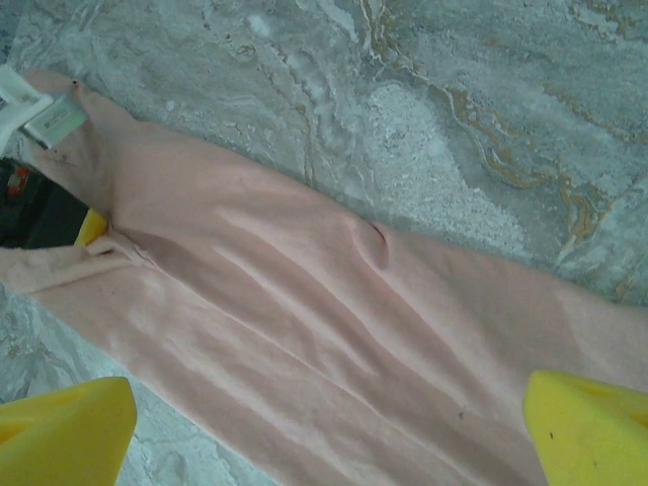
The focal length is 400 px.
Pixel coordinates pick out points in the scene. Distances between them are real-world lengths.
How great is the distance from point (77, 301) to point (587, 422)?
1.470 feet

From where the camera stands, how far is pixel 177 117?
1.221 ft

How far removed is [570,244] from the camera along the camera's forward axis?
0.216 metres

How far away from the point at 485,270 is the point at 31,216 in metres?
0.334

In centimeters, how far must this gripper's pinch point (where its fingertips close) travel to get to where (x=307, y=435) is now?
20.2

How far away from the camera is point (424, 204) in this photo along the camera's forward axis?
25.5 centimetres

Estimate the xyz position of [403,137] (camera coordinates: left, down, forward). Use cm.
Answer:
(-5.3, -7.2, 26.8)

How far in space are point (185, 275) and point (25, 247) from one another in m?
0.124

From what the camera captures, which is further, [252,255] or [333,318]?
[252,255]

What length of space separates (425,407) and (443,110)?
0.188 meters

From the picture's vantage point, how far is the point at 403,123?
10.60 inches

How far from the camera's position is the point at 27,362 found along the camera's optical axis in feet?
1.402

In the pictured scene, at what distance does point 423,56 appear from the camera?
0.269m

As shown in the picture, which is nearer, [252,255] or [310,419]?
[310,419]

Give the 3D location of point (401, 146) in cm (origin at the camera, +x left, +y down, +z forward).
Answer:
(-5.2, -6.6, 26.8)

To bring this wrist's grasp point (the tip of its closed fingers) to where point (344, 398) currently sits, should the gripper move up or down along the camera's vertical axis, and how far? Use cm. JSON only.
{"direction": "down", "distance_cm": 6.7}

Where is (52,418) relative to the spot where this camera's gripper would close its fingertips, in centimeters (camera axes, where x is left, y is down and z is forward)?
(5.1, -0.4, -2.2)

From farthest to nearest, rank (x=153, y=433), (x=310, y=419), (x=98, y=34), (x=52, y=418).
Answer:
1. (x=98, y=34)
2. (x=153, y=433)
3. (x=310, y=419)
4. (x=52, y=418)

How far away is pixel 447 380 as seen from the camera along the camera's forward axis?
0.769 feet

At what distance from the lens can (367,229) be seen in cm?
26.4

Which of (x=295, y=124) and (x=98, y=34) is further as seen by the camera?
(x=98, y=34)

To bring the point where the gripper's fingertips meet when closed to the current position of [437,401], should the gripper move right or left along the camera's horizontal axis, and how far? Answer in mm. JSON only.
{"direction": "right", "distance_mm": 66}

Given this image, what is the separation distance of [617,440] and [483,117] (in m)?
0.217

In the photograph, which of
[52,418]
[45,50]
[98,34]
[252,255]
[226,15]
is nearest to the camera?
[52,418]

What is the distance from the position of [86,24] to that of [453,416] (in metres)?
0.561

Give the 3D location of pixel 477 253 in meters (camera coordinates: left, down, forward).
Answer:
(-0.091, 0.006, 0.236)

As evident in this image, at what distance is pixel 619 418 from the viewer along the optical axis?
0.222ft
